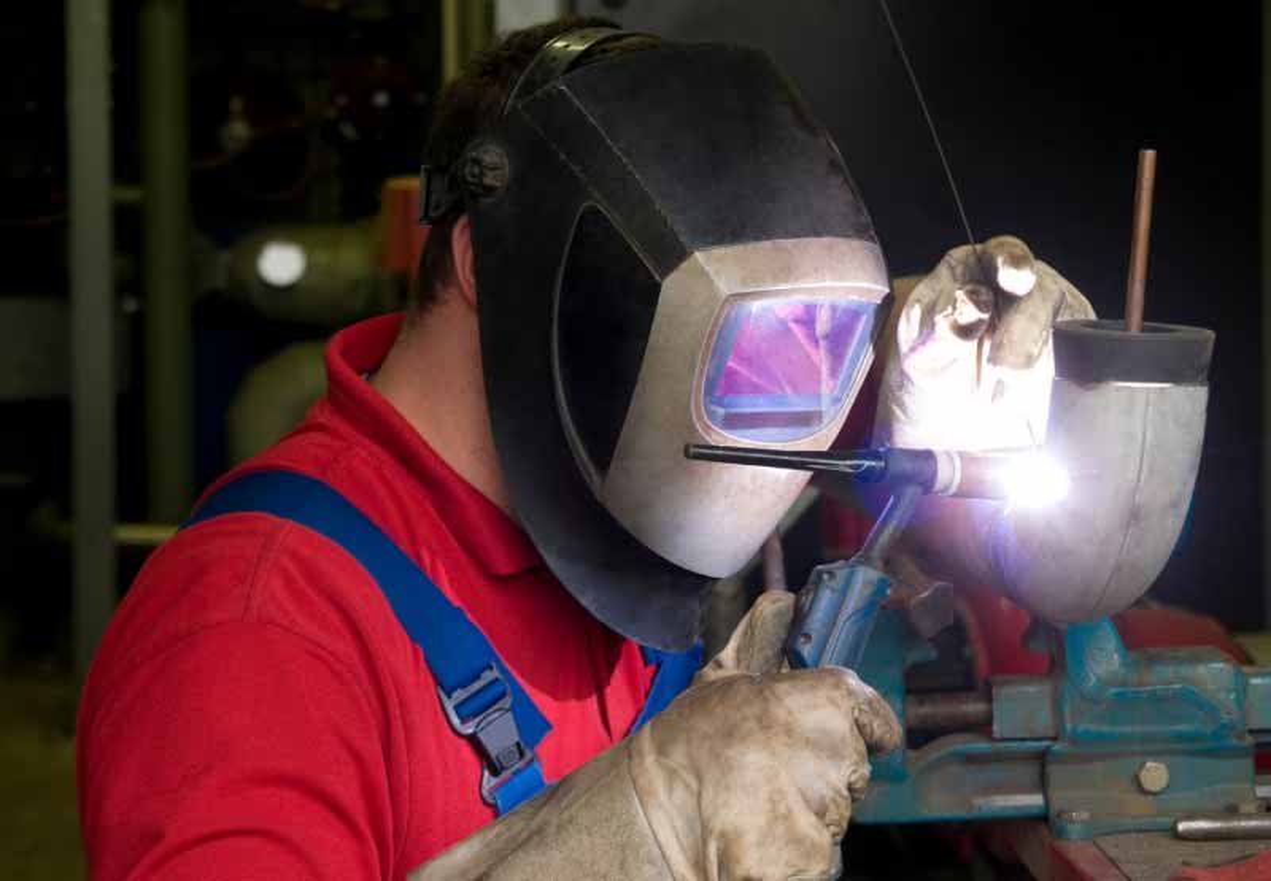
Input: closest to cam between the copper rod near (1139, 240) and the leather welding glove near (973, 386)? Use a full sentence.
Output: From the camera's viewpoint, the closer of the copper rod near (1139, 240) and the leather welding glove near (973, 386) is the copper rod.
Input: Tell me the distance from the camera to the suspender buckle near (488, 727). Answer in feet. Use a full sentence.
Output: The image puts the suspender buckle near (488, 727) at a depth of 4.1 ft.
Input: The welding helmet near (661, 310) length? Answer in feet. Use a full sentence.
Output: The estimate for the length of the welding helmet near (661, 310) is 1.1 ft.
Input: What distance is the welding helmet near (661, 310) from the camera at? Answer in feet. Use a full sentence.
Output: The z-distance from the camera to the welding helmet near (661, 310) is 4.2 ft.
